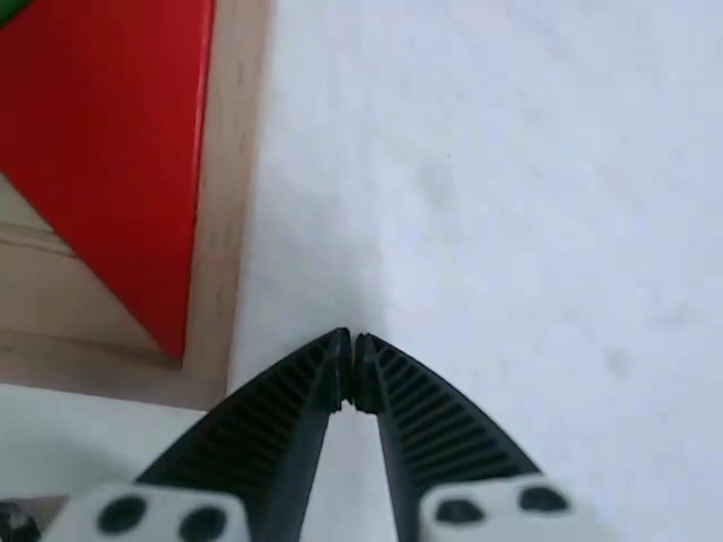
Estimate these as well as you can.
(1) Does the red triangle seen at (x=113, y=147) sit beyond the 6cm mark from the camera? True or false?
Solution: true
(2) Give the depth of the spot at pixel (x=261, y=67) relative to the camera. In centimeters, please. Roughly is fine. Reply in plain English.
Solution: The camera sees the spot at pixel (x=261, y=67) at a depth of 10cm.
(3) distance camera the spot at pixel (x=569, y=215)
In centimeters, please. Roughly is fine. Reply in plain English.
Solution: In this image, the depth of the spot at pixel (x=569, y=215) is roughly 12cm.
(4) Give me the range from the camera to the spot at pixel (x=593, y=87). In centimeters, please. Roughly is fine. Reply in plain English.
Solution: The spot at pixel (x=593, y=87) has a depth from the camera of 11cm.
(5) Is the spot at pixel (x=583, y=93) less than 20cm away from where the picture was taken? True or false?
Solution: true
